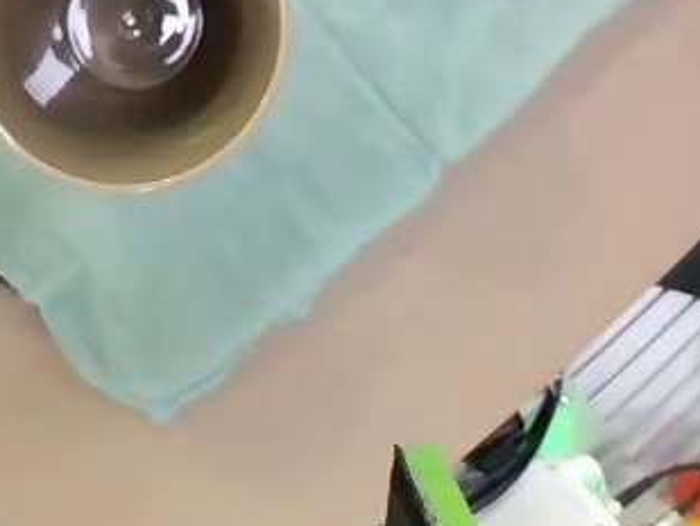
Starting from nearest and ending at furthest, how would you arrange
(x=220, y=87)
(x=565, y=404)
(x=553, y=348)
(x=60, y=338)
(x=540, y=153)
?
(x=220, y=87) < (x=60, y=338) < (x=540, y=153) < (x=553, y=348) < (x=565, y=404)

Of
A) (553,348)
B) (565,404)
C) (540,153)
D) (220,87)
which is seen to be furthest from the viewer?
(565,404)

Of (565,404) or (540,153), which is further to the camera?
(565,404)

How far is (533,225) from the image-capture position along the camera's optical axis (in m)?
0.436

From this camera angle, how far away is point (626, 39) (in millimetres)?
418

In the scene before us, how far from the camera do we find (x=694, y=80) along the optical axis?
0.436 meters

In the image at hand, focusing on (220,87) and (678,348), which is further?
(678,348)

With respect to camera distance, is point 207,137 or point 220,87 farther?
point 220,87

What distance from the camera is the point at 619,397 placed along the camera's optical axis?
0.664m

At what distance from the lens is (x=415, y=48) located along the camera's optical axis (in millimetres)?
377

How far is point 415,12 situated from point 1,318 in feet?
0.820

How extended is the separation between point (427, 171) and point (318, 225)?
0.186 feet

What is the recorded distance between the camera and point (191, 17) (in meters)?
0.343

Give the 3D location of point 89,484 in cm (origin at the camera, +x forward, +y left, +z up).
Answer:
(41.7, 13.8, -12.1)

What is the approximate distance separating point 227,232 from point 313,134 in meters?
0.060

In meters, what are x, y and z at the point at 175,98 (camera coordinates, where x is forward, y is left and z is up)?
(0.327, 0.071, 0.067)

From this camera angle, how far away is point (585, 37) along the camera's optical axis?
1.353 feet

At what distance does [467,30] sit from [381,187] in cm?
8.6

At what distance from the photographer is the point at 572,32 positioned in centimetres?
38.4

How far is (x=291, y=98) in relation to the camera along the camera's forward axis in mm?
373

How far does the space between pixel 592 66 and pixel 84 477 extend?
0.348 m

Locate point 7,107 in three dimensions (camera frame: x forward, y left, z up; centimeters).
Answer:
(22.3, 9.9, 4.6)

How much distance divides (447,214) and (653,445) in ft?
1.301
